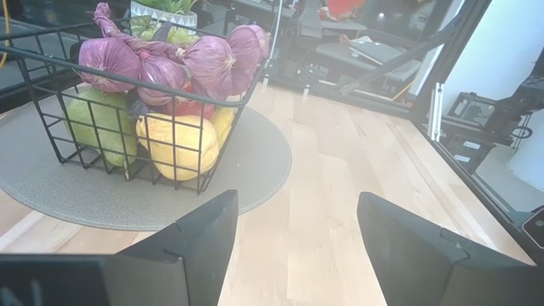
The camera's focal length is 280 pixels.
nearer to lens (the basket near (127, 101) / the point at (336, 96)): basket near (127, 101)
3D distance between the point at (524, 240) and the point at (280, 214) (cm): 36
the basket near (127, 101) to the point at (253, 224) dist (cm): 19
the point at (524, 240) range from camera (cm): 39
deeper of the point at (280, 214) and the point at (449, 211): point at (449, 211)
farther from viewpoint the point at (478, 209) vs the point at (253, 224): point at (478, 209)
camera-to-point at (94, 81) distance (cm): 24
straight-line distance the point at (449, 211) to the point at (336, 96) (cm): 42
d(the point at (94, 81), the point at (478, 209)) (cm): 55
